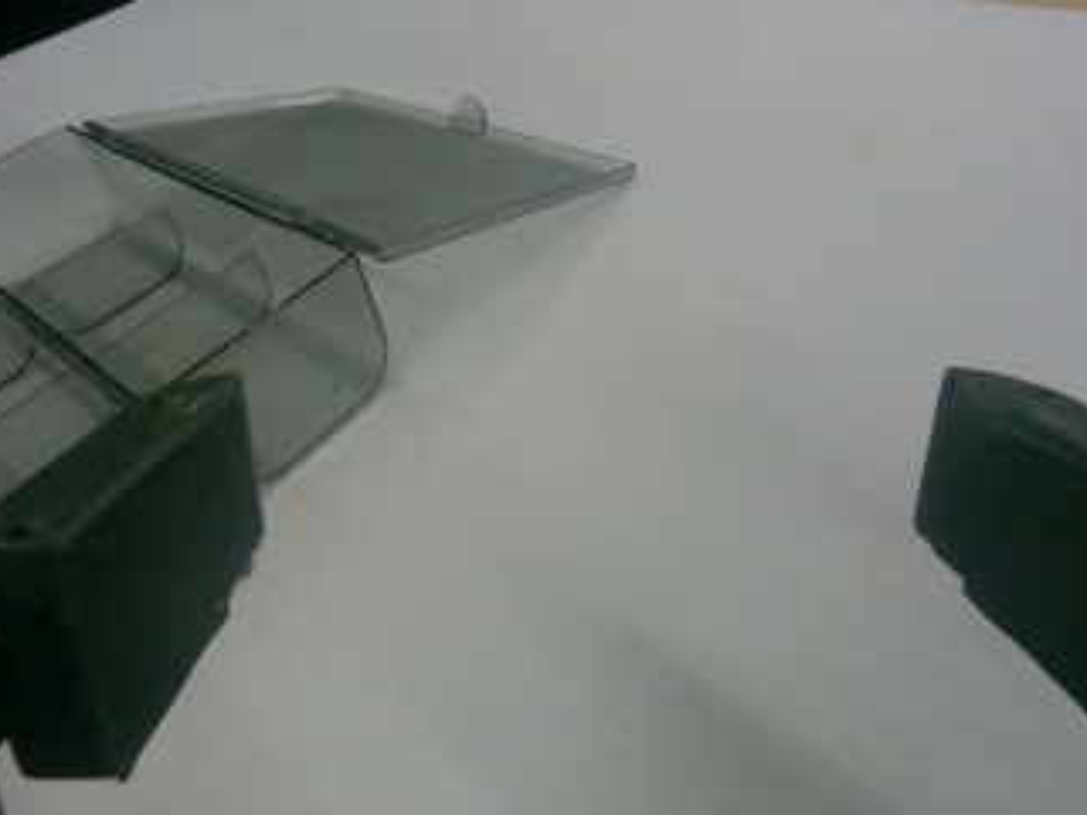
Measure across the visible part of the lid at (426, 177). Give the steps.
Real size ≈ 16.1 cm
Edge pixels: (131, 155), (589, 190)
Size in the image = √((589 − 131)² + (190 − 155)²) = 459 px
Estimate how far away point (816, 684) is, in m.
0.144
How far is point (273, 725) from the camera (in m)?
0.155
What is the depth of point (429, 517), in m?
0.187
